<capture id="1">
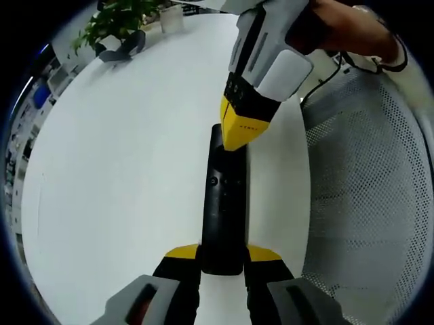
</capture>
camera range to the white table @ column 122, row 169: 14.7cm.
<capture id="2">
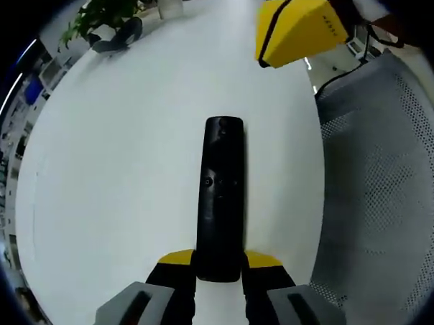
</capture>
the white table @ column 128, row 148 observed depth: 16.1cm.
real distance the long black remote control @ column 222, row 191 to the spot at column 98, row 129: 21.1cm.
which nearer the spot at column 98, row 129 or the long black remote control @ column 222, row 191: The long black remote control @ column 222, row 191.
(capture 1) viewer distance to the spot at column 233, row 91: 9.0cm.
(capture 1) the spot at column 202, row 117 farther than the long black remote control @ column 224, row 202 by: 4.5cm.
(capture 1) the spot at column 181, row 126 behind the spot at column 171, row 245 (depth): 4.3cm.
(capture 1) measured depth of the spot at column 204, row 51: 24.3cm.
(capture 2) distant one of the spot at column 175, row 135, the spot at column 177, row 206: The spot at column 175, row 135.
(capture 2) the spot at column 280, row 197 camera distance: 13.0cm.
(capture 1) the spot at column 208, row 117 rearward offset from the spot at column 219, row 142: 2.5cm.
